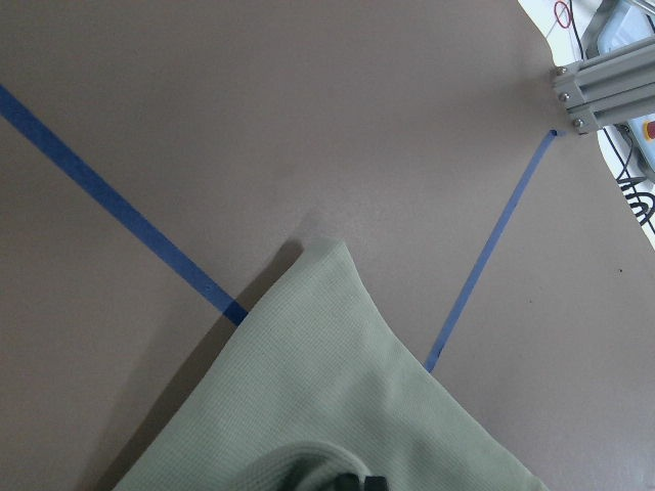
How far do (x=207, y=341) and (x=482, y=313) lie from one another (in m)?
0.23

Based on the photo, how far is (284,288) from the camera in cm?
28.3

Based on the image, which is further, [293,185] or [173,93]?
[293,185]

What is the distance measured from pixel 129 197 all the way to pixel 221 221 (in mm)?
50

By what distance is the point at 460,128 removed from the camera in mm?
391

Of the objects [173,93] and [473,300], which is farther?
[473,300]

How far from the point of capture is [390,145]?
0.35 m

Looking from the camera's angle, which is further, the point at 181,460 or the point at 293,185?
the point at 293,185

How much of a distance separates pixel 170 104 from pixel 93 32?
0.159ft

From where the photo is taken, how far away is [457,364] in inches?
14.34

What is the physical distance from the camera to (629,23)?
78.2cm

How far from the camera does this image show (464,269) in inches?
14.94

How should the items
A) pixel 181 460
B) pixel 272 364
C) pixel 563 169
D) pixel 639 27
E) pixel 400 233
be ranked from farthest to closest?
pixel 639 27, pixel 563 169, pixel 400 233, pixel 272 364, pixel 181 460

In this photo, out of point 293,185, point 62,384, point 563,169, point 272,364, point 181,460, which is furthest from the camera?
point 563,169

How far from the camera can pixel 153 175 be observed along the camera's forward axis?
244mm

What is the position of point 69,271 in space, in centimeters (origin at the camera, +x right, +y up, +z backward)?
(-12.0, -1.1, -22.1)

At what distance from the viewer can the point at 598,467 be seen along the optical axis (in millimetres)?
470

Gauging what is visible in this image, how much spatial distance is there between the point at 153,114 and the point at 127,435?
6.39 inches

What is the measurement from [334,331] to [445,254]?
0.395 feet

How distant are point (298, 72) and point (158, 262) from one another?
0.15m

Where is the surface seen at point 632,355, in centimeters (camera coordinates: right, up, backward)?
(34.1, -12.0, -53.0)

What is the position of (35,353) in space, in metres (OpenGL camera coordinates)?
(-0.131, -0.047, -0.212)

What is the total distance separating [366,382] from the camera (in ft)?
1.03
